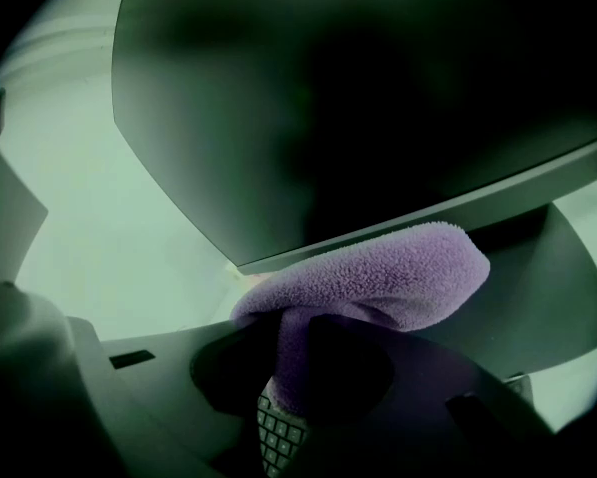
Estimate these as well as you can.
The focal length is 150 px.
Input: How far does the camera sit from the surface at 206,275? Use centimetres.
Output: It's about 59.4cm away.
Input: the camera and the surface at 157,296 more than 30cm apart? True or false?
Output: true
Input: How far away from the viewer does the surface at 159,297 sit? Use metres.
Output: 0.422m from the camera.
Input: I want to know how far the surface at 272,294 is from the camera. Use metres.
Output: It's roughly 0.091m from the lens.
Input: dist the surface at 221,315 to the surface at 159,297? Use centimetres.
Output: Somewhere around 25.3cm.
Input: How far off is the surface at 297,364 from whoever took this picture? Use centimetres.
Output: Roughly 8.0cm.
